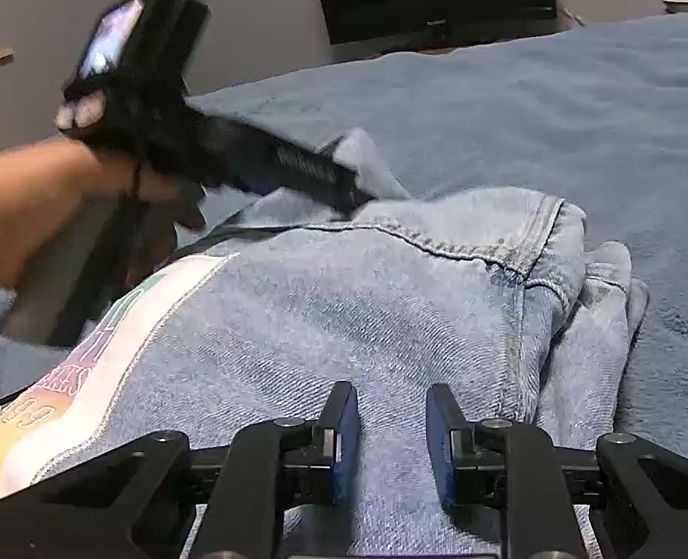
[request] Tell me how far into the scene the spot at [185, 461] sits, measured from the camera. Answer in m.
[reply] About 0.086m.
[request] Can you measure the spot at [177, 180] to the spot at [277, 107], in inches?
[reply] ~20.5in
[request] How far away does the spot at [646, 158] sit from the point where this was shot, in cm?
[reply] 37.0cm, roughly.
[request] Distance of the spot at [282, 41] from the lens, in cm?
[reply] Estimated at 193.7cm.
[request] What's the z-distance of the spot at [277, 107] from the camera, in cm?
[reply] Close to 75.0cm.
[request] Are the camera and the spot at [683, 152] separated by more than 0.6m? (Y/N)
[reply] N
